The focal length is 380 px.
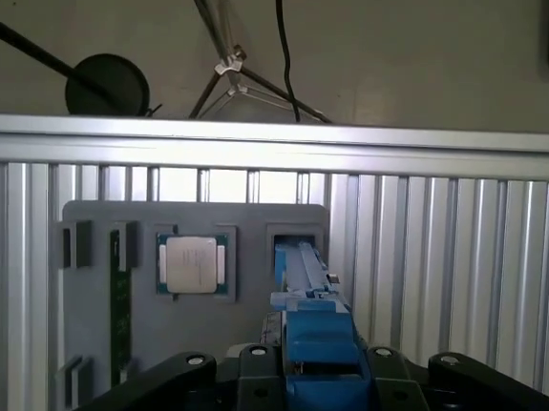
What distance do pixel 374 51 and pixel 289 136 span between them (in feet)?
3.109

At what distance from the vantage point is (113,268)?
0.886 feet

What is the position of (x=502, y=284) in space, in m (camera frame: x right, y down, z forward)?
(0.186, 0.065, 0.304)

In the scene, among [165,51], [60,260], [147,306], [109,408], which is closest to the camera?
[109,408]

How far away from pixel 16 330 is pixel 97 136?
6.58 inches

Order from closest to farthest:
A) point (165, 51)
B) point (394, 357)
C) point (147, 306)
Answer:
point (394, 357), point (147, 306), point (165, 51)

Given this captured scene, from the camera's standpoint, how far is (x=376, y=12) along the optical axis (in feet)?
3.646

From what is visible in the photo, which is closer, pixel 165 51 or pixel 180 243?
pixel 180 243

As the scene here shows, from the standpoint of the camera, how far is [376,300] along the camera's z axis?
302mm

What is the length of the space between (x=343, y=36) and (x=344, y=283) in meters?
0.992

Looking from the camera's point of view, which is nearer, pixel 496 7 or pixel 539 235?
pixel 539 235

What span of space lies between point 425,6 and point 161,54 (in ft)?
2.577

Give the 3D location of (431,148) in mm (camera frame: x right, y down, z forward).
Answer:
(126, -46, 304)

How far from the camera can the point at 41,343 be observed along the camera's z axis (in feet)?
0.971

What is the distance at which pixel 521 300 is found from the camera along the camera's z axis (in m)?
0.305

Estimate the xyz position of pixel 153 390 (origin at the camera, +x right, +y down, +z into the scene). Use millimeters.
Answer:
(-29, 45, 90)

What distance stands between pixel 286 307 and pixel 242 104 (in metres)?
0.988

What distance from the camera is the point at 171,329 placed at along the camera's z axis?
0.289 metres

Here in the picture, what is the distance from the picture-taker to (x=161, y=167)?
0.298 metres

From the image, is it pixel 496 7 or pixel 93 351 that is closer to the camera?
pixel 93 351

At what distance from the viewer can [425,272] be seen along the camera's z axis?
304 mm

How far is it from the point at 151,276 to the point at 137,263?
1.4cm

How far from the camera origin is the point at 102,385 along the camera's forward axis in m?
0.286
